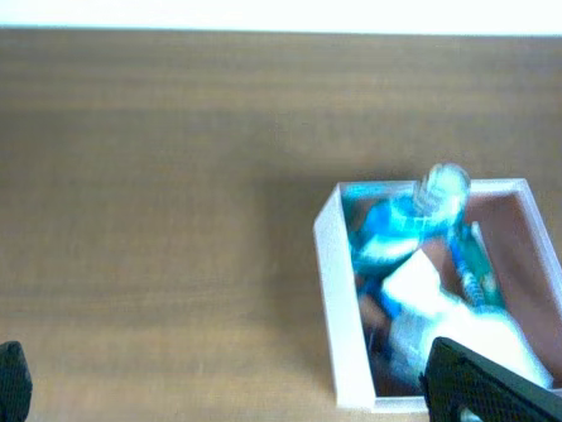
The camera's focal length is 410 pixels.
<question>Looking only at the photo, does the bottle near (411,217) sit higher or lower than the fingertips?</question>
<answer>higher</answer>
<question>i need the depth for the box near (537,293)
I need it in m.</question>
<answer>0.39</answer>
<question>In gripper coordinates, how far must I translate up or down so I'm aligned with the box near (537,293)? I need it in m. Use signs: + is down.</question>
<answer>0.16</answer>
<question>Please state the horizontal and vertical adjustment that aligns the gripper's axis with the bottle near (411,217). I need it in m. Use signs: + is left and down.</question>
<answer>(-0.15, 0.07)</answer>
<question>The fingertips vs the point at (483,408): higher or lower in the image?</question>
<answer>higher</answer>
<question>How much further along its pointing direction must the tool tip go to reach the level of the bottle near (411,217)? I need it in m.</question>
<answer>0.23</answer>
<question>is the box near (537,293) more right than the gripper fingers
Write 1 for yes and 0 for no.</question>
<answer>1</answer>
